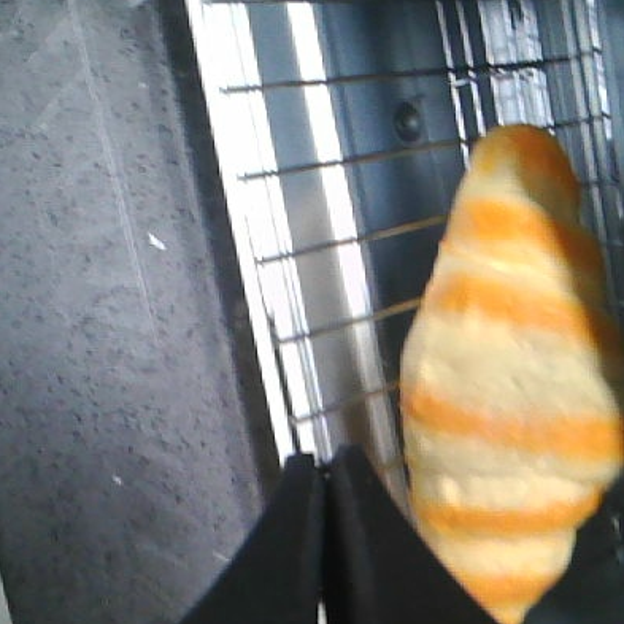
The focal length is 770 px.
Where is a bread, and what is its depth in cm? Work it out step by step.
Pixel: (523, 418)
Edge pixels: (487, 135), (544, 591)
Size in the image = sqrt((544 - 487)^2 + (591 - 135)^2) = 460 px
Real size ≈ 15.2 cm
Depth = focal length * real size / size in the image = 770 * 15.2 / 460 = 25.4 cm
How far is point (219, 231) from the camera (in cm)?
29.8
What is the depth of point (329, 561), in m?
0.090
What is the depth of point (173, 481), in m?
0.275
